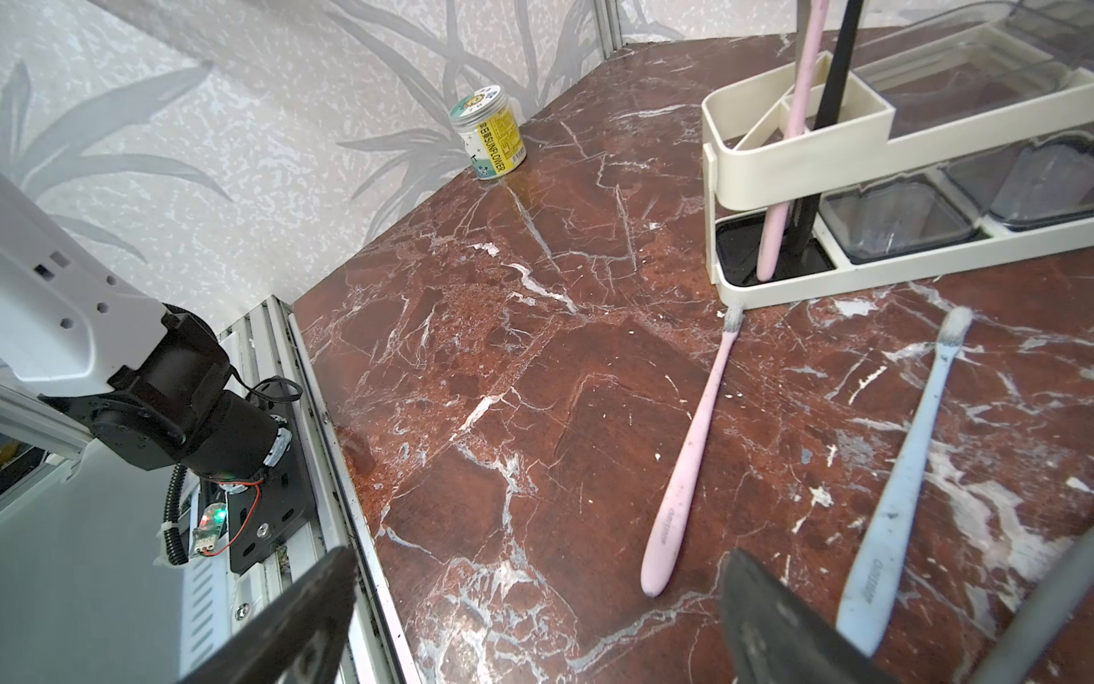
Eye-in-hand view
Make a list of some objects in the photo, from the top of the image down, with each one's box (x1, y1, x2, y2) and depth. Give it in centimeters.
pink toothbrush: [757, 0, 828, 282], 23.2 cm
black toothbrush: [785, 0, 864, 259], 24.9 cm
yellow can: [450, 85, 526, 180], 50.3 cm
pink toothbrush: [641, 302, 744, 597], 20.1 cm
blue toothbrush: [836, 307, 973, 657], 16.5 cm

